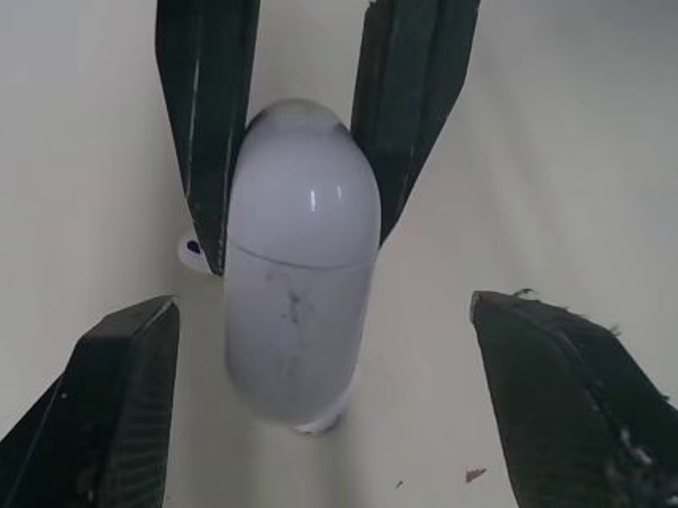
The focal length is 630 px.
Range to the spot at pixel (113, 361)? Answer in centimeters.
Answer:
Along the camera's viewing axis, the spot at pixel (113, 361) is 7.1 centimeters out.
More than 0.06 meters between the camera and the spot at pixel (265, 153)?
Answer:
Yes.
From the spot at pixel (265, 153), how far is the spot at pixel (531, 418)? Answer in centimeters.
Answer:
As the crow flies, the spot at pixel (265, 153) to the spot at pixel (531, 418) is 4.9 centimeters.
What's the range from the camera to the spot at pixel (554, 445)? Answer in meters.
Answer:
The spot at pixel (554, 445) has a depth from the camera of 0.076 meters.
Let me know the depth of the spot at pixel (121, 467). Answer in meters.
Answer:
The spot at pixel (121, 467) is at a depth of 0.064 meters.
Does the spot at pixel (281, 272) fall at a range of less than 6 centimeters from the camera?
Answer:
No.
